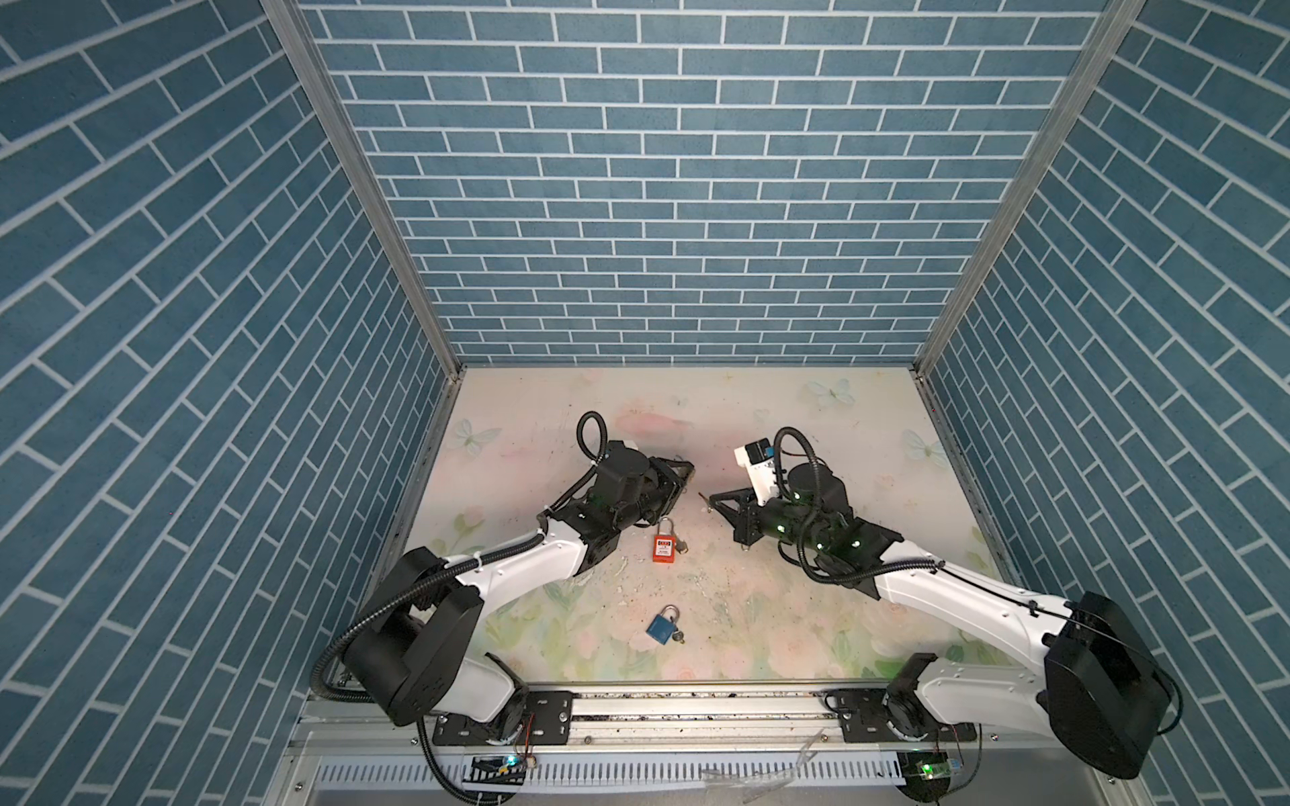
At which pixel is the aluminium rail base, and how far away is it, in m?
(645, 745), 0.735 m
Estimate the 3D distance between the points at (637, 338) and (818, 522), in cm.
71.4
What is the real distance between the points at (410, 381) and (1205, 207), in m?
1.34
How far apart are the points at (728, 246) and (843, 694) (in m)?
0.83
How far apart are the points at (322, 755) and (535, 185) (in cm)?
97.8
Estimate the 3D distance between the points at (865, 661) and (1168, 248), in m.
0.73
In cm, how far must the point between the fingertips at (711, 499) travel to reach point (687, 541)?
17.9
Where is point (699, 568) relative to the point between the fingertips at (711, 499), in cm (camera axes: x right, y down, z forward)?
-1.2, 14.7, 10.8
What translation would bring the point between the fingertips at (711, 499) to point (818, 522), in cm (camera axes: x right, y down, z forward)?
12.1, -0.1, -17.3
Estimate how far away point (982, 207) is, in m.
0.96
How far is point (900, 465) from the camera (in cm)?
106.4
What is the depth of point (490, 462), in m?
1.07
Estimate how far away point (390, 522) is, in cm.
101.0
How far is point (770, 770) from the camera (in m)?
0.71
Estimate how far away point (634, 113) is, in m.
0.82
